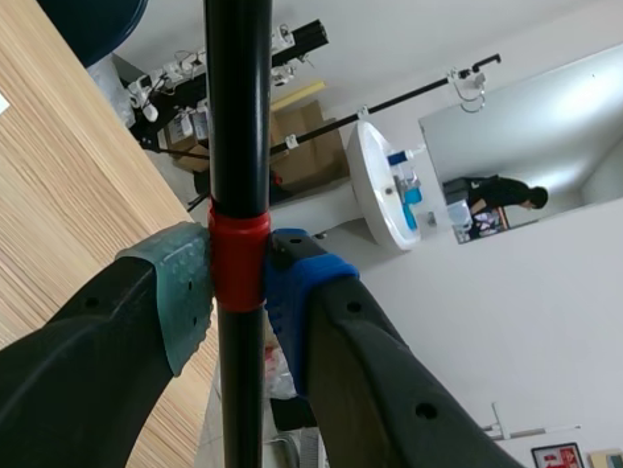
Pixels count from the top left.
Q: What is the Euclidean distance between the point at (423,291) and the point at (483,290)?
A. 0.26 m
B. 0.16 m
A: A.
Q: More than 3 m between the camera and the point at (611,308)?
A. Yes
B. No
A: B.
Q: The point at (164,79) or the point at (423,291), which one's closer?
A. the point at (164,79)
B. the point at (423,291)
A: A.
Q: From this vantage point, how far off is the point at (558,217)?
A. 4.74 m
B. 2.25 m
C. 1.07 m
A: B.
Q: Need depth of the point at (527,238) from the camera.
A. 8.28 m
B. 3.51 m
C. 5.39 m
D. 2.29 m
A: D.
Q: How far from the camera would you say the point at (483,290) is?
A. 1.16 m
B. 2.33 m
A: B.
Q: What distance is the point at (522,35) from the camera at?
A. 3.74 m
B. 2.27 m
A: B.
